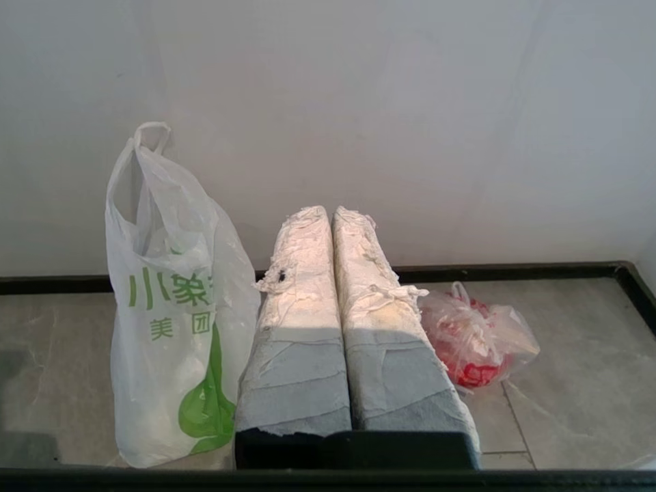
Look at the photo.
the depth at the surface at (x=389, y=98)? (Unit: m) Roughly 0.670 m from the viewpoint.
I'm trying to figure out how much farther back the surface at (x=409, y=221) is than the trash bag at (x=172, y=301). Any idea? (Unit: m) 0.229 m.
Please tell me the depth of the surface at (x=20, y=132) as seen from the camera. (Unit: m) I'd estimate 0.629 m.
